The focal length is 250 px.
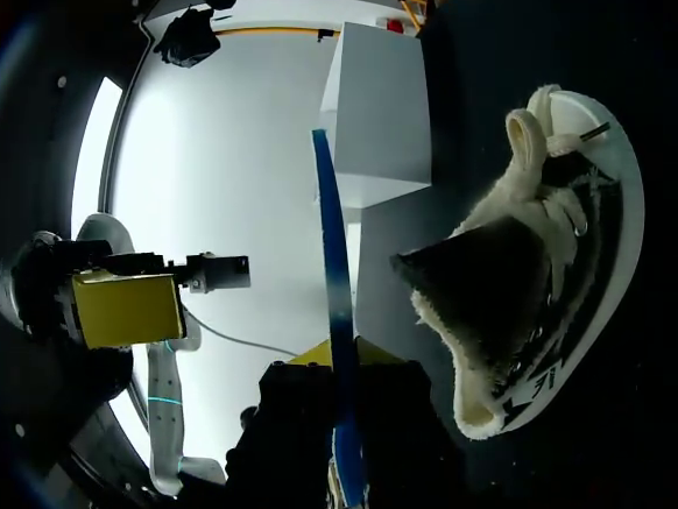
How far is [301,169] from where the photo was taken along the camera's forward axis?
1.452 metres

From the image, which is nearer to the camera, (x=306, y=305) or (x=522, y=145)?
(x=522, y=145)

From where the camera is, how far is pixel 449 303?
7.6cm

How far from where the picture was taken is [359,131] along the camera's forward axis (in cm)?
29.4

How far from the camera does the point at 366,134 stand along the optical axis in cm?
29.6

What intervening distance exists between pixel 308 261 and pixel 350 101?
4.338ft

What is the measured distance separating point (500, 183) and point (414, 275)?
0.238 feet

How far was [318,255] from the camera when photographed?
157.3 centimetres

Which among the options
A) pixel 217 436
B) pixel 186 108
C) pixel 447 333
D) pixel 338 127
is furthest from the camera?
pixel 217 436

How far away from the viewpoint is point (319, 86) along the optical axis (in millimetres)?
1342

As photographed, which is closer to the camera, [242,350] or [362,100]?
[362,100]

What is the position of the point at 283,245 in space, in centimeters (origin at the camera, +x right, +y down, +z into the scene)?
(-34.9, -5.9, 152.5)

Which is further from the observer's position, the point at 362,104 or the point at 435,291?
the point at 362,104

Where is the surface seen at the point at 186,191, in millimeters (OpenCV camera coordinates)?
(-1005, -410, 1362)

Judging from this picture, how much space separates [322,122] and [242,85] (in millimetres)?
1147

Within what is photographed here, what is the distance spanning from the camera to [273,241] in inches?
59.53

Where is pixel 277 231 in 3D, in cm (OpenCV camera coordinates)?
(-38.3, -14.5, 150.3)

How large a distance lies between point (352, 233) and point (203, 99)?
1.397 meters

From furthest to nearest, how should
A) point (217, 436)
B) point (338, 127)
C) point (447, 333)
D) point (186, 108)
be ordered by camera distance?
point (217, 436) → point (186, 108) → point (338, 127) → point (447, 333)

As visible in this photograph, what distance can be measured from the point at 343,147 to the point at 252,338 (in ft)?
5.309

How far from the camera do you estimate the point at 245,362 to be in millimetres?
1552

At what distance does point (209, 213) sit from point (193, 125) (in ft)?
2.101

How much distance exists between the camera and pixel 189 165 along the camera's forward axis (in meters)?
1.334
